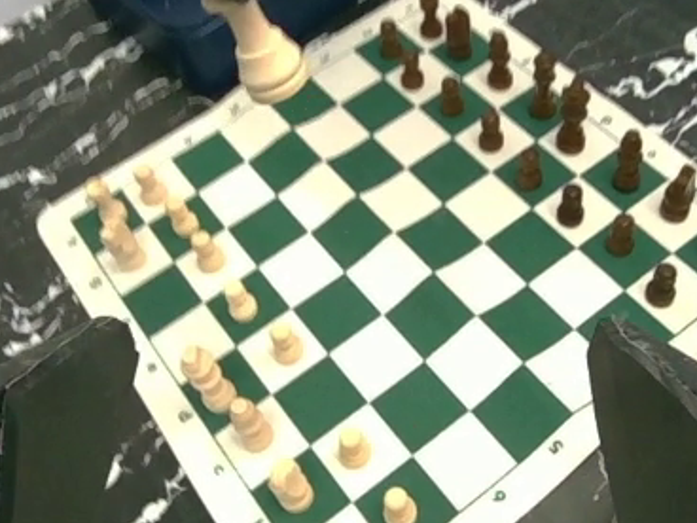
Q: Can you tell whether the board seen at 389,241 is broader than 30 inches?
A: No.
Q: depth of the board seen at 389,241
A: 48.1 centimeters.
